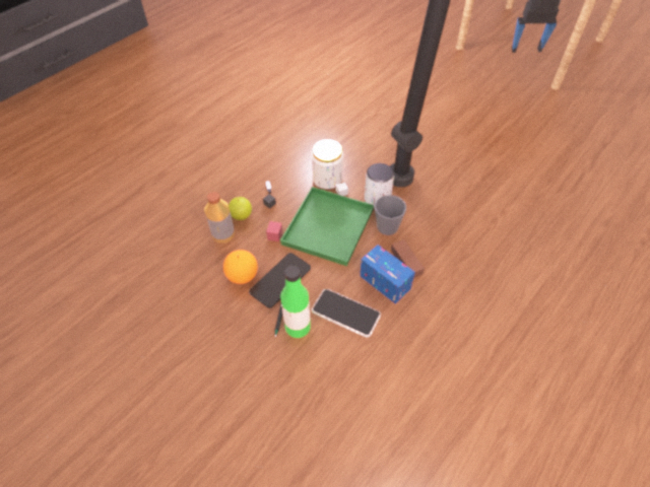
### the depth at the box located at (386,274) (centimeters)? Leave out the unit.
122

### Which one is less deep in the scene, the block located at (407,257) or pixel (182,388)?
pixel (182,388)

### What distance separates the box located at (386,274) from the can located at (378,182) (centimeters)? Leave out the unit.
28

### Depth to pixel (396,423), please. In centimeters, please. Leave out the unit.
108

